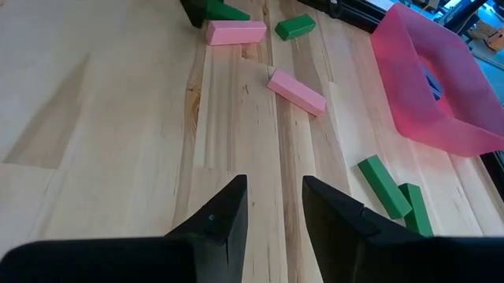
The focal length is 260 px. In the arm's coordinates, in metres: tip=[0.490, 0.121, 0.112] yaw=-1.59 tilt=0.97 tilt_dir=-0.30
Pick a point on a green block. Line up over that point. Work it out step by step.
Green block: at (398, 207)
Spot straight below the gripper: (213, 237)
Error right in the image: about 0.203 m
Error up in the image: about 0.047 m
Image right, in the arm's axes = (cos(yaw), sin(yaw)) = (cos(-1.59), sin(-1.59)) = (-0.019, -1.000)
Image up, in the arm's axes = (-sin(yaw), cos(yaw)) = (1.000, -0.019)
Move = error right * image right + error up * image up = 0.203 * (-0.019, -1.000) + 0.047 * (1.000, -0.019) = (0.043, -0.204) m
Target = tip + move = (0.490, 0.121) + (0.043, -0.204) = (0.533, -0.083) m
Distance to move = sqrt(0.043^2 + (-0.204)^2) = 0.208 m
Lined up already (within 0.02 m)? 0.208 >= 0.02, so no
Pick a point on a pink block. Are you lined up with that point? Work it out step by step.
Pink block: at (296, 93)
Spot straight below the gripper: (213, 237)
Error right in the image: about 0.080 m
Error up in the image: about 0.168 m
Image right, in the arm's axes = (cos(yaw), sin(yaw)) = (cos(-1.59), sin(-1.59)) = (-0.019, -1.000)
Image up, in the arm's axes = (-sin(yaw), cos(yaw)) = (1.000, -0.019)
Move = error right * image right + error up * image up = 0.080 * (-0.019, -1.000) + 0.168 * (1.000, -0.019) = (0.166, -0.083) m
Target = tip + move = (0.490, 0.121) + (0.166, -0.083) = (0.656, 0.038) m
Distance to move = sqrt(0.166^2 + (-0.083)^2) = 0.186 m
Lined up (within 0.02 m)? 0.186 >= 0.02, so no
